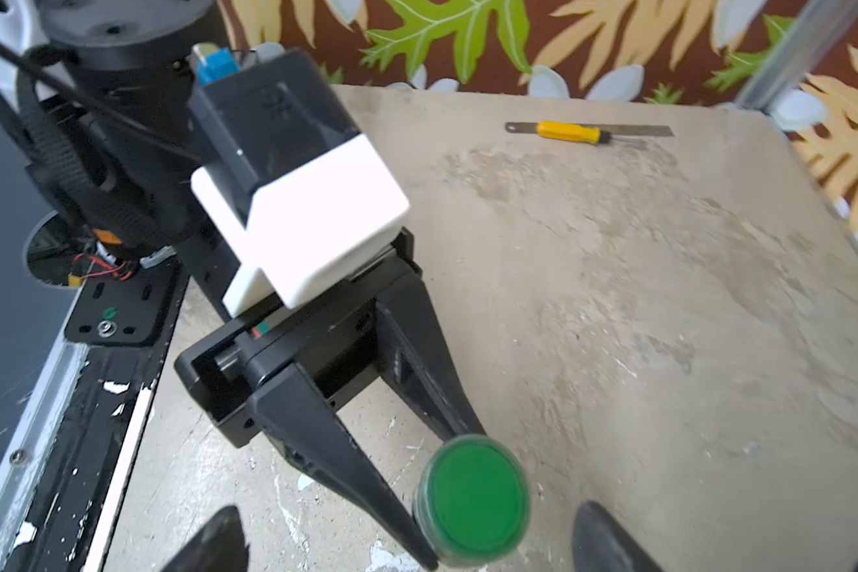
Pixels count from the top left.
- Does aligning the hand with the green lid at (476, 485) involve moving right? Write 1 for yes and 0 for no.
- 1
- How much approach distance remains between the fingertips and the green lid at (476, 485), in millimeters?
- It's 29 mm.
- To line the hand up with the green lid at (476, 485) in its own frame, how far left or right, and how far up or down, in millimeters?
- The gripper should go 20 mm to the right and 22 mm down.
